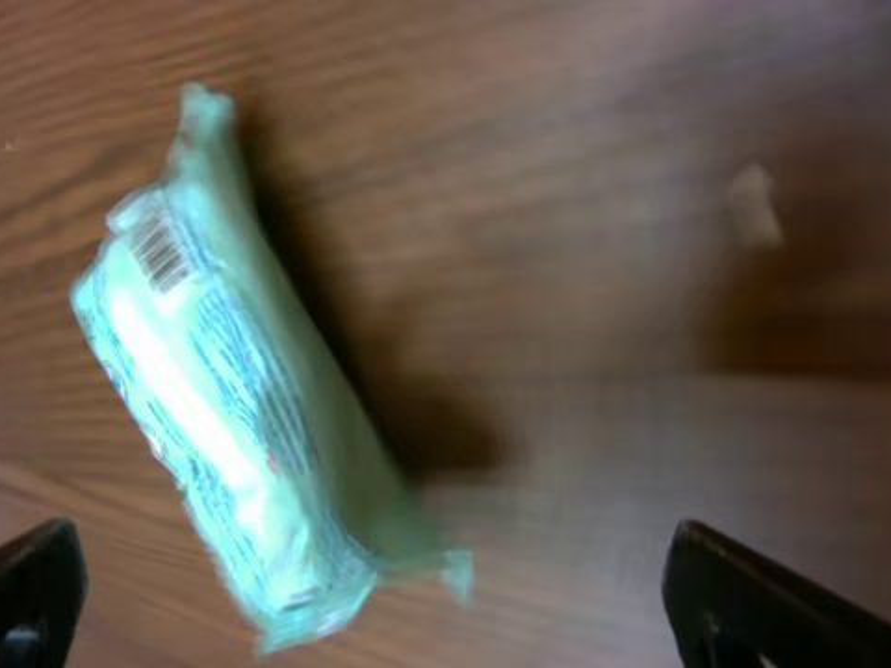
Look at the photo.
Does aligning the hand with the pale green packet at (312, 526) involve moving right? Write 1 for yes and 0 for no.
0

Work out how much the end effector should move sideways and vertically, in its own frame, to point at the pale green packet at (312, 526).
left: 0.5 inches / down: 1.0 inches

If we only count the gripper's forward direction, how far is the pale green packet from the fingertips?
1.3 inches

